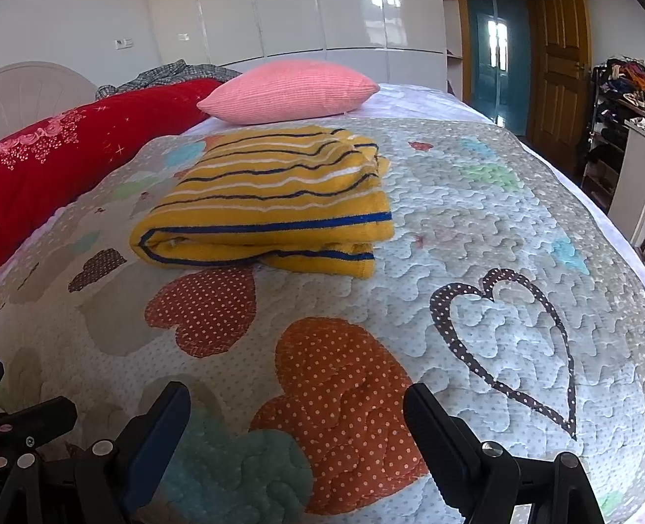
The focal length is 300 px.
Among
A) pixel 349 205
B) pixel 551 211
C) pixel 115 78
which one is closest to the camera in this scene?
pixel 349 205

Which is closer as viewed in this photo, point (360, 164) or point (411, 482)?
point (411, 482)

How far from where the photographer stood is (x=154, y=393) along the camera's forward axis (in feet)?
0.464

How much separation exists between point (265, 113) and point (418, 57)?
1756 millimetres

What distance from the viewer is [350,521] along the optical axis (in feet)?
0.343

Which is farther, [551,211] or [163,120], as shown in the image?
[163,120]

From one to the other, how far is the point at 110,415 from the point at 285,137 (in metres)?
0.298

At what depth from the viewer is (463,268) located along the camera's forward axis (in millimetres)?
210

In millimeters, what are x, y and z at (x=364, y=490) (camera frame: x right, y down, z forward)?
(22, 106, 113)

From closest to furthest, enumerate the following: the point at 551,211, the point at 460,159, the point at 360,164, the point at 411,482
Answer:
the point at 411,482
the point at 360,164
the point at 551,211
the point at 460,159

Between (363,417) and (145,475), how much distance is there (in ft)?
0.348

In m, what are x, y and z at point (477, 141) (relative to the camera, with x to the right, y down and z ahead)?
(0.285, -0.228, 0.476)

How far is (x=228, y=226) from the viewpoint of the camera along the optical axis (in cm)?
20.0

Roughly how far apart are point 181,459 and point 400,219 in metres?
0.250

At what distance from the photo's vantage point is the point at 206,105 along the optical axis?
612 millimetres

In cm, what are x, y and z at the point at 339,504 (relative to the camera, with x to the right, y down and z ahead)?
(1.1, 11.3, 11.0)

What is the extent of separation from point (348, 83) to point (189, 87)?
0.638 m

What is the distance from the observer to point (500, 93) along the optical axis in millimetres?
2405

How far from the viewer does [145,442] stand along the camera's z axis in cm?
6.0

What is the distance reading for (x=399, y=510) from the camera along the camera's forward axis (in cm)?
10.5

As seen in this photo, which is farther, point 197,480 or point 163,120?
point 163,120

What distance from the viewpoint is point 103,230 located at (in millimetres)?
333

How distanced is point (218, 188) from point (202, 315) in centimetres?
11.0
